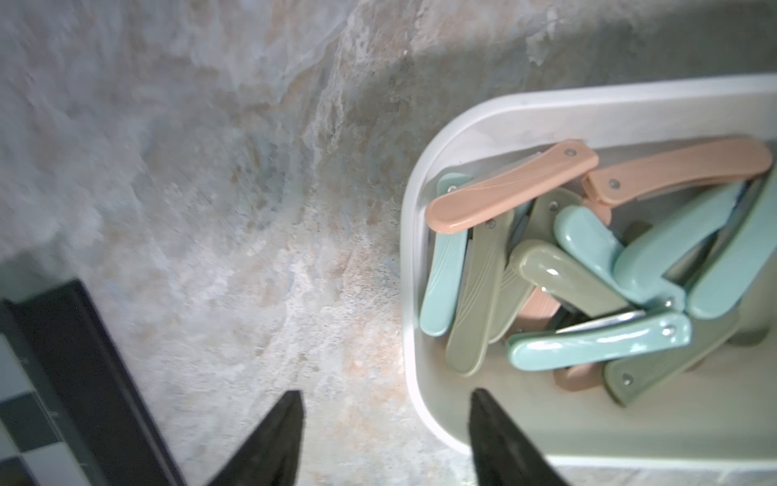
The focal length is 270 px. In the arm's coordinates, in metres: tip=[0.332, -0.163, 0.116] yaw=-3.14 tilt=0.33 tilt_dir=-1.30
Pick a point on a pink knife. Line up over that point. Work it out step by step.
Pink knife: at (510, 187)
Where the gripper would land: (396, 298)
Error right in the picture ≈ 0.066 m
Error up in the picture ≈ 0.073 m
Picture right, in the arm's axes = (cos(yaw), sin(yaw)) = (cos(-3.14), sin(-3.14)) = (-1.000, -0.002)
Picture up, in the arm's axes = (-sin(yaw), cos(yaw)) = (0.002, -1.000)
Move = error right · picture right + error up · picture up = 0.066 · (-1.000, -0.002) + 0.073 · (0.002, -1.000) = (-0.066, -0.073) m
New position = tip + move = (0.332, -0.163) + (-0.066, -0.073) = (0.266, -0.236) m
Length of the move = √((-0.066)² + (-0.073)²) = 0.098 m
Lined up to begin with (within 0.02 m)? 0.098 ≥ 0.02, so no
